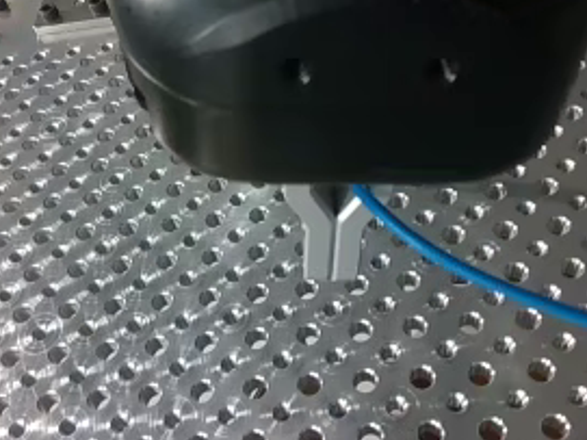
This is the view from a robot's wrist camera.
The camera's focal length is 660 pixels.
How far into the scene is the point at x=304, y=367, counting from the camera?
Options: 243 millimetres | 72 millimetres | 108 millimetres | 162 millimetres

243 millimetres

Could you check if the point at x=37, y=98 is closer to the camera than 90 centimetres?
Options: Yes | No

Yes

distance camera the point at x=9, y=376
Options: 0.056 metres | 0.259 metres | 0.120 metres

0.259 metres

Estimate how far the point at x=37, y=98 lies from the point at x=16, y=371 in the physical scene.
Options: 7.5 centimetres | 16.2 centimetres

16.2 centimetres

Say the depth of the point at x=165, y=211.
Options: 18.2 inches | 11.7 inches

11.7 inches

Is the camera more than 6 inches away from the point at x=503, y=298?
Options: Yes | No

Yes

